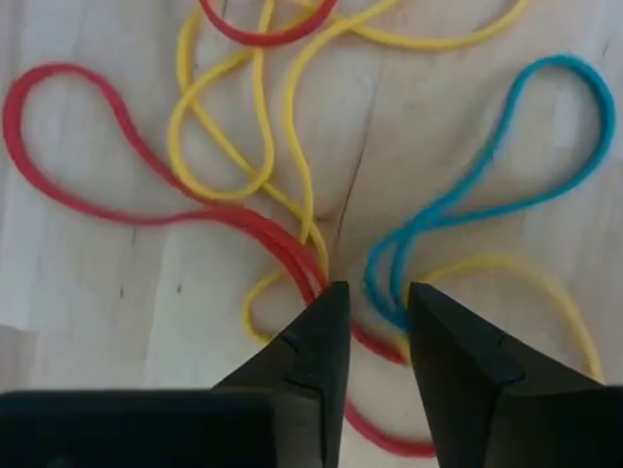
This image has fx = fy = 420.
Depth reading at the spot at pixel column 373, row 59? Roughly 4.0 in.
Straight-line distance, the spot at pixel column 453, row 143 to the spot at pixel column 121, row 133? Roughly 3.3 in.
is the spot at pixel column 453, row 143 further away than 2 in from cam Yes.
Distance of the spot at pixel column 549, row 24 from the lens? Roughly 3.8 in.
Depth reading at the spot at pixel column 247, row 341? Roughly 4.5 in.
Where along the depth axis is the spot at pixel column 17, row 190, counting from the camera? Roughly 4.6 in.
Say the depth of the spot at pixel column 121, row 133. Roughly 4.4 in.
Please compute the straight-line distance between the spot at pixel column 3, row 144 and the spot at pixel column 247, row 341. Roughly 3.2 in.
